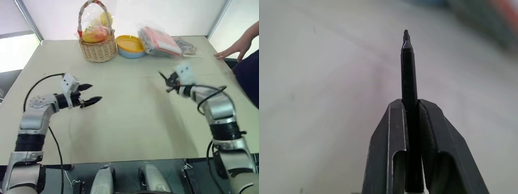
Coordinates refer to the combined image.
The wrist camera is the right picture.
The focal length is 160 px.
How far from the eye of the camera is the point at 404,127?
0.066 m

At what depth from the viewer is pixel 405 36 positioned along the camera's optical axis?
11.8 cm

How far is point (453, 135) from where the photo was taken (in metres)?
0.063

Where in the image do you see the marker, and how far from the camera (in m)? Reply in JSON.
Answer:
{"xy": [408, 73], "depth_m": 0.096}

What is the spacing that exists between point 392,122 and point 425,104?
0.022 m

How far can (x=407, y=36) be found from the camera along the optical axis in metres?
0.117

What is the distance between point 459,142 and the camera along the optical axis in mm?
61

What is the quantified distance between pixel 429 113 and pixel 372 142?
28 millimetres

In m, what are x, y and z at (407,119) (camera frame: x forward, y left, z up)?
(0.083, -0.011, -0.012)

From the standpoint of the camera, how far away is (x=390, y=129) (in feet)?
0.214

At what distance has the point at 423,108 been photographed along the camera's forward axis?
7.7 cm

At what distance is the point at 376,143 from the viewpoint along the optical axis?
0.203 feet

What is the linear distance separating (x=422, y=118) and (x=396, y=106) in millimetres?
14

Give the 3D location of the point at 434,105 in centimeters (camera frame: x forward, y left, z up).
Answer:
(7.9, -2.3, -0.4)
